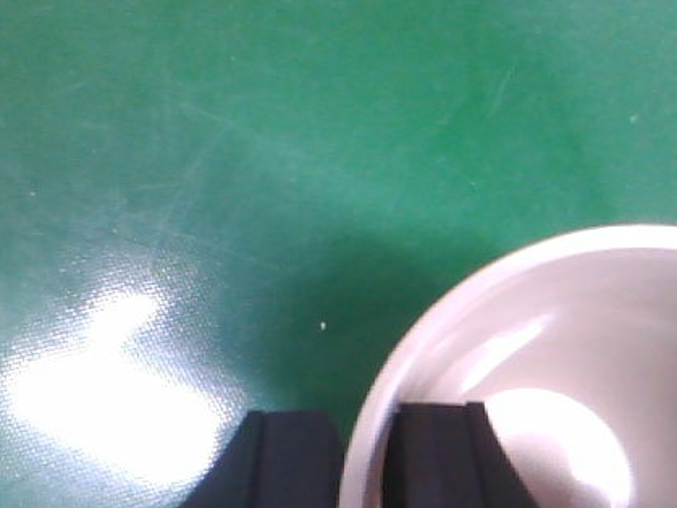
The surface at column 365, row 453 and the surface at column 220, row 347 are 11 centimeters apart.
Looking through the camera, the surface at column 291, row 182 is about 21 centimeters away.
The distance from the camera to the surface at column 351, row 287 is 21 centimeters.
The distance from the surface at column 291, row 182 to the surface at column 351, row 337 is 4 centimeters.
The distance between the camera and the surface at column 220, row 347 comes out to 20 centimeters.
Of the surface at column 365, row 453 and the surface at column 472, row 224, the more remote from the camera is the surface at column 472, row 224.
